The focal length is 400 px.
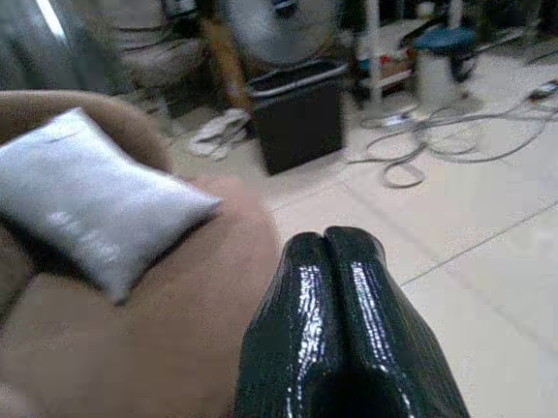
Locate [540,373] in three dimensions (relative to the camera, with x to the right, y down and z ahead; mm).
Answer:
(561, 353, 836)

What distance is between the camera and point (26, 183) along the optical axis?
741mm

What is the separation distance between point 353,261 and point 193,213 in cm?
71.7

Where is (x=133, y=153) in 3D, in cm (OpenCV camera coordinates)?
(-35.4, -13.5, 98.0)

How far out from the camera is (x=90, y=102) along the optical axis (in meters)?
0.948

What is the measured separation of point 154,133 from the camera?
1018 mm

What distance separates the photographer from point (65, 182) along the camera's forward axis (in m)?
0.736

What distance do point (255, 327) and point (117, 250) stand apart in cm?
66.5

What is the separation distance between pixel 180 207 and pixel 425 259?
74.6 centimetres

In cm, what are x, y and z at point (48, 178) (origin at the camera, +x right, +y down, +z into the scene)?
(-42.0, -5.6, 74.1)

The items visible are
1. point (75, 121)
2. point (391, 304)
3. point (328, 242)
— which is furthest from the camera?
point (75, 121)

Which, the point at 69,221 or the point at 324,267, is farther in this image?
the point at 69,221

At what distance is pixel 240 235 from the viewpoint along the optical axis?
0.791 m

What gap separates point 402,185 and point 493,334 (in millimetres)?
659

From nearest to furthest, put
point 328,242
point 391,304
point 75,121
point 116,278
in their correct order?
point 391,304 < point 328,242 < point 116,278 < point 75,121

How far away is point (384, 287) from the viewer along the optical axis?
0.070m

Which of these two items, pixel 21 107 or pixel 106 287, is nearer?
pixel 106 287

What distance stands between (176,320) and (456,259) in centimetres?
83.5

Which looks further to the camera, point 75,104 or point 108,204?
point 75,104

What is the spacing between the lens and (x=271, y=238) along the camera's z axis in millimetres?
817

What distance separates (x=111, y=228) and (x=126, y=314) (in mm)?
147

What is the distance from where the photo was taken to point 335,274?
0.248 ft

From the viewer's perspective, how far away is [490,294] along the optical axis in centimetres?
101.1
